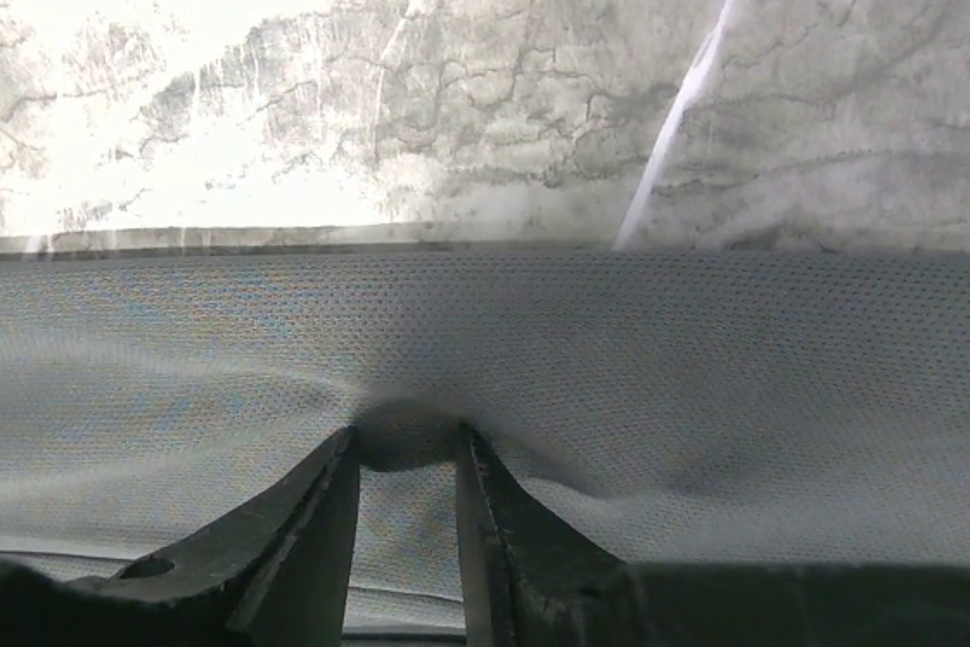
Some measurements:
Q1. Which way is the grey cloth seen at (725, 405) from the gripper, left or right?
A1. right

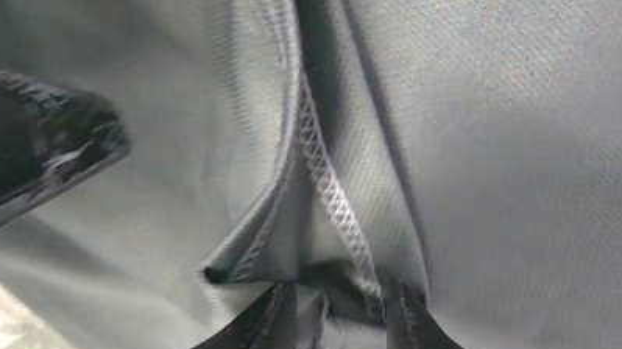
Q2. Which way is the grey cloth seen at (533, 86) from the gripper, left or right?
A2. right

